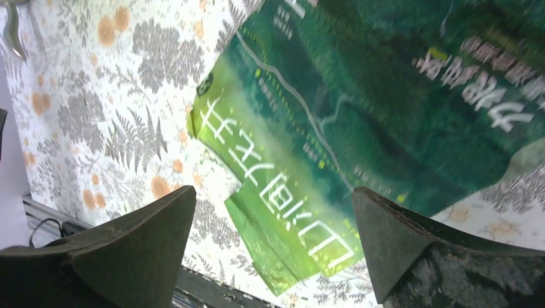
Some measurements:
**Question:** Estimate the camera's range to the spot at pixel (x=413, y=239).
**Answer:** 8.3 cm

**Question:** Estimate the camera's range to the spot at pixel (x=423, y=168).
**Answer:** 16.8 cm

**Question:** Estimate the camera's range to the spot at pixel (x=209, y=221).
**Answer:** 36.3 cm

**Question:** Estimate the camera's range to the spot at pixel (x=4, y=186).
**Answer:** 64.0 cm

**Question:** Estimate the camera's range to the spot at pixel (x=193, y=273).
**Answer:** 40.2 cm

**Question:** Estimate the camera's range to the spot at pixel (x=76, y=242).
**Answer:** 7.2 cm

